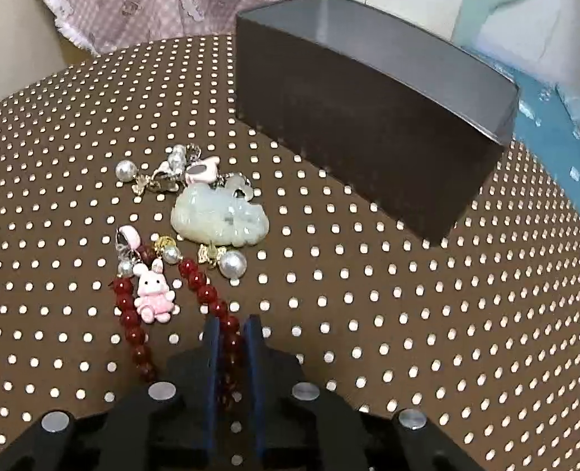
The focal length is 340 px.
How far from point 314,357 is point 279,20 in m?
0.156

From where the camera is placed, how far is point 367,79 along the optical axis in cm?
13.3

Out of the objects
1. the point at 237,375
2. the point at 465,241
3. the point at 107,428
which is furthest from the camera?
the point at 465,241

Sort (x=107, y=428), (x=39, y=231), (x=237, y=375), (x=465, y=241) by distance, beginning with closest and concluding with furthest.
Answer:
1. (x=107, y=428)
2. (x=237, y=375)
3. (x=39, y=231)
4. (x=465, y=241)

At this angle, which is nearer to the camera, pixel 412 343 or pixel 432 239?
pixel 412 343

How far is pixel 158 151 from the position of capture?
0.590ft

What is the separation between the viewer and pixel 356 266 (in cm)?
15.5

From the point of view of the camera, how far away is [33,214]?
14.5 cm

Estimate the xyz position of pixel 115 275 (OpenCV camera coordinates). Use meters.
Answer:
(-0.075, 0.017, 0.134)

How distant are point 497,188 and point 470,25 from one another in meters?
1.309

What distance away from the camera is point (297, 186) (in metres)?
0.177

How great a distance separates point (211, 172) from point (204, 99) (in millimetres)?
83

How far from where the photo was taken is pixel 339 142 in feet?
0.550

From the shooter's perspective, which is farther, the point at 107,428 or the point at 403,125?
the point at 403,125

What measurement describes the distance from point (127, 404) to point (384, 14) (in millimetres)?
240

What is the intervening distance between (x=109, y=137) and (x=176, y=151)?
0.170 feet

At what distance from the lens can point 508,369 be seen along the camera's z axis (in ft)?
0.438

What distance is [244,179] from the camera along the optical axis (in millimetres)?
172

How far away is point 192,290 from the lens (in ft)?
0.447

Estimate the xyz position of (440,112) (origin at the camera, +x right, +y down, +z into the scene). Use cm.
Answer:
(6.1, -4.8, 12.2)

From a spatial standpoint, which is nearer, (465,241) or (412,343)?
(412,343)

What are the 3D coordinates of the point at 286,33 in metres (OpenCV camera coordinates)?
(0.002, -0.093, 0.141)

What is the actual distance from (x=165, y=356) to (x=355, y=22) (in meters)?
0.192
